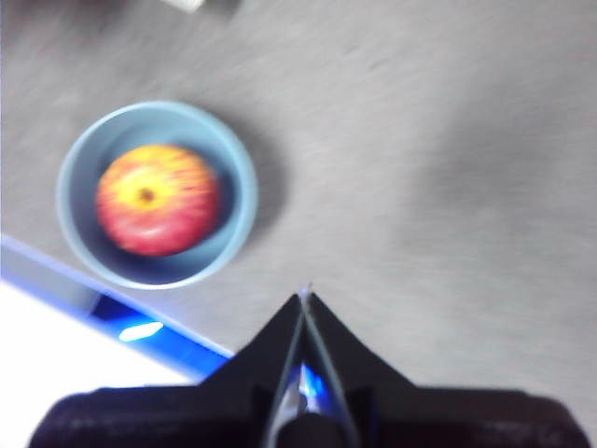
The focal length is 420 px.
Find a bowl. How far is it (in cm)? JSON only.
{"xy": [152, 121], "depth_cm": 29.1}
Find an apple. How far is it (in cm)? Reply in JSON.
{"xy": [156, 195], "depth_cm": 26.1}
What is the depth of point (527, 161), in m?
0.329
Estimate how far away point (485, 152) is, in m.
0.329
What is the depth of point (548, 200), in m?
0.327
